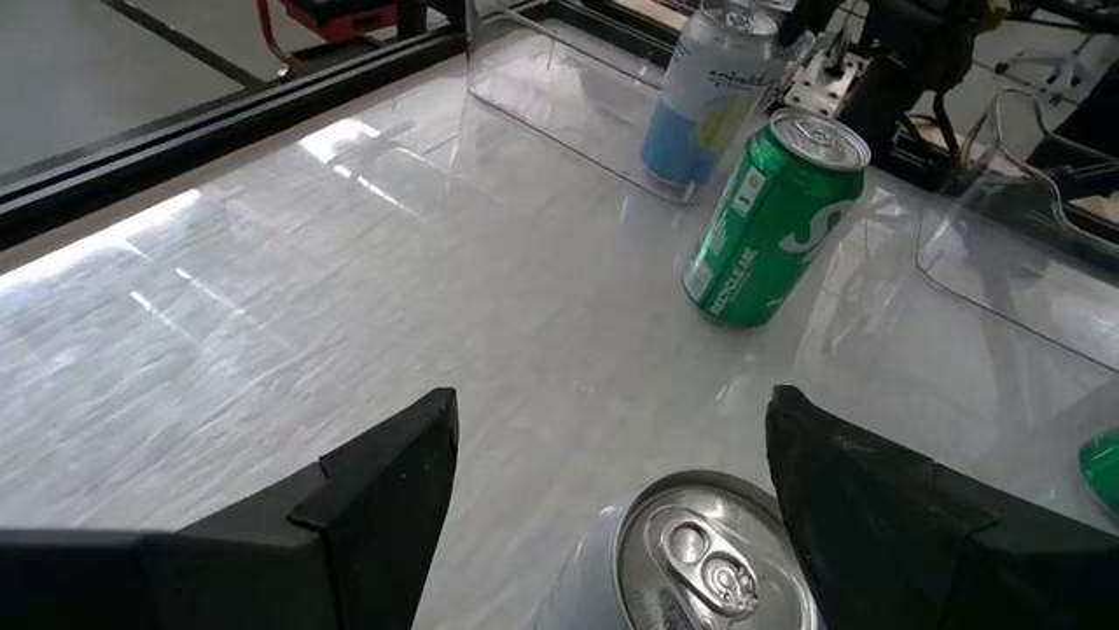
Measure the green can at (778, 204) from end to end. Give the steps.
True size ≈ 12.6 cm
Edges: (703, 309), (837, 123)
Size in the image = √((837 - 703)² + (309 - 123)²) = 229 px
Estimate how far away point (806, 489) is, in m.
0.089
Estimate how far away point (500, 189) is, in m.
0.413
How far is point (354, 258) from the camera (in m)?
0.339
